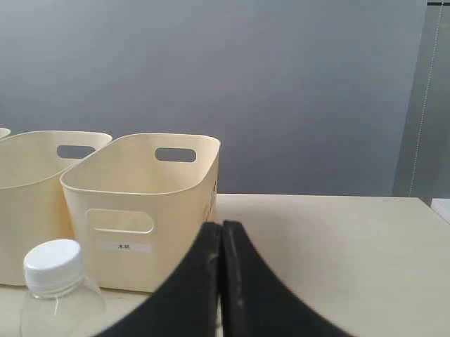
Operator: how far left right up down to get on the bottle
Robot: Left 10.9 cm and down 10.6 cm.
